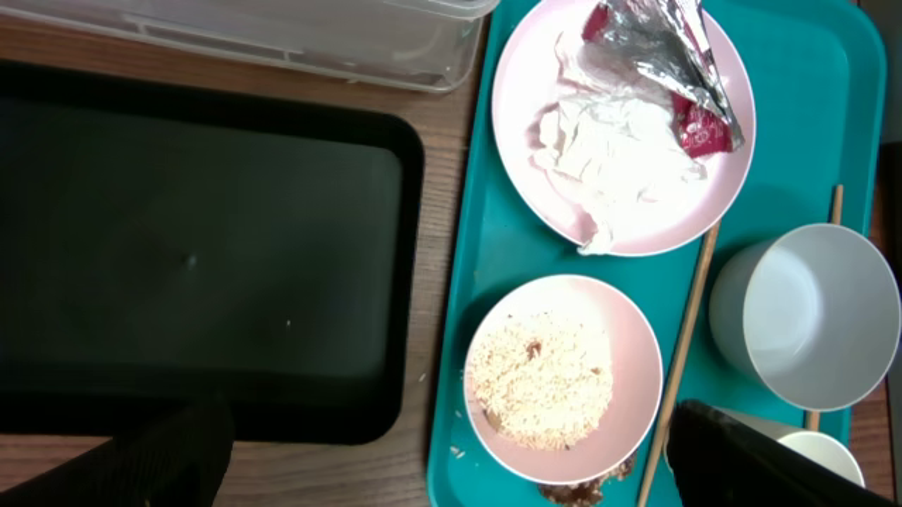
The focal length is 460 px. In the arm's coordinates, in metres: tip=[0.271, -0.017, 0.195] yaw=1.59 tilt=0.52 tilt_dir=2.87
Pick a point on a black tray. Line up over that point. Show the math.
Black tray: pixel (212, 210)
Spot straight below the gripper: (400, 322)
Gap right in the picture ~ -0.114 m
Gap up in the picture ~ 0.067 m
Picture right, in the arm's axes = (cos(yaw), sin(yaw)) = (cos(1.59), sin(1.59)) = (-0.019, 1.000)
Picture up, in the arm's axes = (-sin(yaw), cos(yaw)) = (-1.000, -0.019)
Move = gap right * picture right + gap up * picture up = -0.114 * (-0.019, 1.000) + 0.067 * (-1.000, -0.019) = (-0.065, -0.115) m
Goal = tip + move = (0.271, -0.017) + (-0.065, -0.115) = (0.206, -0.132) m
Length of the move = sqrt((-0.065)**2 + (-0.115)**2) = 0.132 m
Lined up before moving (within 0.02 m)? 0.132 >= 0.02, so no
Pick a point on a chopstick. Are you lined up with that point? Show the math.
Chopstick: pixel (702, 265)
Spot straight below the gripper: (400, 322)
Gap right in the picture ~ 0.213 m
Gap up in the picture ~ 0.039 m
Picture right, in the arm's axes = (cos(yaw), sin(yaw)) = (cos(1.59), sin(1.59)) = (-0.019, 1.000)
Picture up, in the arm's axes = (-sin(yaw), cos(yaw)) = (-1.000, -0.019)
Move = gap right * picture right + gap up * picture up = 0.213 * (-0.019, 1.000) + 0.039 * (-1.000, -0.019) = (-0.043, 0.212) m
Goal = tip + move = (0.271, -0.017) + (-0.043, 0.212) = (0.228, 0.195) m
Length of the move = sqrt((-0.043)**2 + 0.212**2) = 0.216 m
Lined up (within 0.02 m)? 0.216 >= 0.02, so no
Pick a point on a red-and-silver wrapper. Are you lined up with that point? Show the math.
Red-and-silver wrapper: pixel (650, 30)
Spot straight below the gripper: (400, 322)
Gap right in the picture ~ 0.149 m
Gap up in the picture ~ 0.181 m
Picture right, in the arm's axes = (cos(yaw), sin(yaw)) = (cos(1.59), sin(1.59)) = (-0.019, 1.000)
Picture up, in the arm's axes = (-sin(yaw), cos(yaw)) = (-1.000, -0.019)
Move = gap right * picture right + gap up * picture up = 0.149 * (-0.019, 1.000) + 0.181 * (-1.000, -0.019) = (-0.184, 0.146) m
Goal = tip + move = (0.271, -0.017) + (-0.184, 0.146) = (0.087, 0.129) m
Length of the move = sqrt((-0.184)**2 + 0.146**2) = 0.235 m
Lined up (within 0.02 m)? 0.235 >= 0.02, so no
